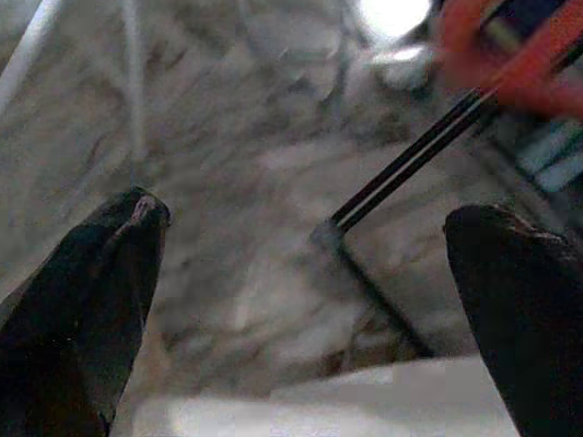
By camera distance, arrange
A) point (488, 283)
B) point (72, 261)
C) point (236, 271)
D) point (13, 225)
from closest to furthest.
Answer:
point (72, 261), point (488, 283), point (13, 225), point (236, 271)

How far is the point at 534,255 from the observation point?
0.243ft

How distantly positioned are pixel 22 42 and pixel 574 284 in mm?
501

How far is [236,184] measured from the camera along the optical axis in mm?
861

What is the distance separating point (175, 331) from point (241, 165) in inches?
13.87

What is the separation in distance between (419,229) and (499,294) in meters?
0.960

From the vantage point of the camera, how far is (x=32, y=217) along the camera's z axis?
688 millimetres

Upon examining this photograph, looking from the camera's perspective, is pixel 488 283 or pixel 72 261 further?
pixel 488 283

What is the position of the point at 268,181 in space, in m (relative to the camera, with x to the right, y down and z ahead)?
(-0.047, -0.074, 0.892)

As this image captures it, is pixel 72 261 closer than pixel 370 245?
Yes

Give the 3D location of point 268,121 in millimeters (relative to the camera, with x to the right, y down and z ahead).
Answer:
(-51, -213, 966)

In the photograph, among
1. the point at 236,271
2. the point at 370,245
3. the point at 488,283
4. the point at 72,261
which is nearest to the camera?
the point at 72,261

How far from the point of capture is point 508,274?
0.261 ft

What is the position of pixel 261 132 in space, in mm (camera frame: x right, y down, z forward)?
(-64, -184, 945)

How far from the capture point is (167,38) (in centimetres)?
95.9

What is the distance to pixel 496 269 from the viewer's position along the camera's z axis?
0.273 ft

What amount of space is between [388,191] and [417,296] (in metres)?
0.254

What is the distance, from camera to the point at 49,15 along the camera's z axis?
0.413 meters

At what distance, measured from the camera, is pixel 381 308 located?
0.860 m

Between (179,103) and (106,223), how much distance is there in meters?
0.876

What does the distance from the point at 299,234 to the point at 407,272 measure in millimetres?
250

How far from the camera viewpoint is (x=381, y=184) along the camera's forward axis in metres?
0.784
